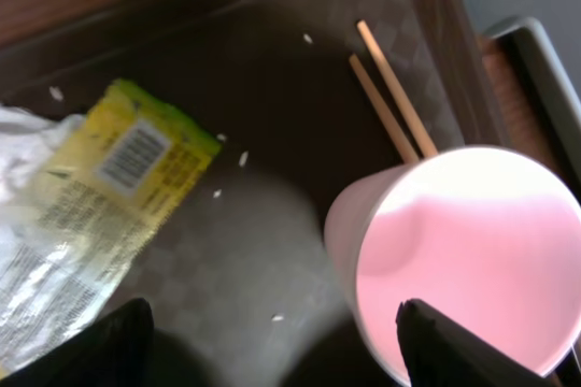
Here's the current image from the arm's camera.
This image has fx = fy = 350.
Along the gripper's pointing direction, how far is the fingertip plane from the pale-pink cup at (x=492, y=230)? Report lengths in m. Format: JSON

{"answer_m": 0.040}

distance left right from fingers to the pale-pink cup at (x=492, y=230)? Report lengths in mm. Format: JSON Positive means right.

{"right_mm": 81}

